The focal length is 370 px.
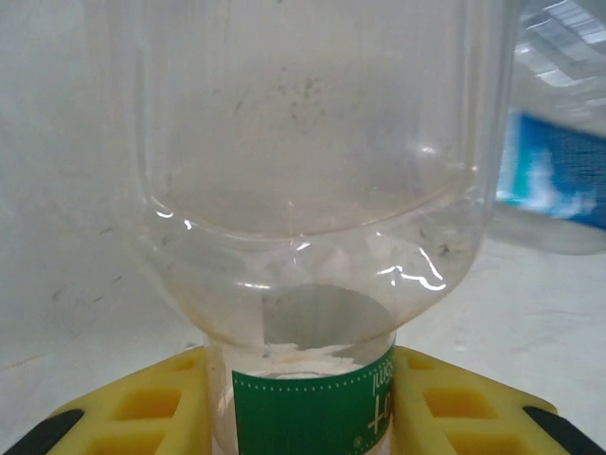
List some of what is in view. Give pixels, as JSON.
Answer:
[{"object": "clear plastic bottle", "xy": [303, 172]}]

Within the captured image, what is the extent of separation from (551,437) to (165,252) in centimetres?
15.1

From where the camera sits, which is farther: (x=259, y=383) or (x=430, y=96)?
(x=430, y=96)

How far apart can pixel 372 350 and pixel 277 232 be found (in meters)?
0.118

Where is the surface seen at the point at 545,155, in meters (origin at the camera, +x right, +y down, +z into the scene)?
(0.101, -0.030, 0.150)

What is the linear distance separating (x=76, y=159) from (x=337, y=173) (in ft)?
0.398

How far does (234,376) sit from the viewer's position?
65mm

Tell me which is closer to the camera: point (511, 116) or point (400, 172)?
point (511, 116)

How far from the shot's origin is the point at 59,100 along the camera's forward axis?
0.164 metres

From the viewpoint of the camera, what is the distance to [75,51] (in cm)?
16.8

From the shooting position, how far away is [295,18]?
0.194 meters

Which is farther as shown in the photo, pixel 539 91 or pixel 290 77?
pixel 539 91

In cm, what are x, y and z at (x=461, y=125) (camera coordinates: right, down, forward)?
(9.4, -5.9, 21.2)

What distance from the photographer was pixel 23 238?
156 millimetres

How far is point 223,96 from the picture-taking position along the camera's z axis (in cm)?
18.4

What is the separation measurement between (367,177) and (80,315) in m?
0.148

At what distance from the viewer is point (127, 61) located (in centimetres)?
17.4

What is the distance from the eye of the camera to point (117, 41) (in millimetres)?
173
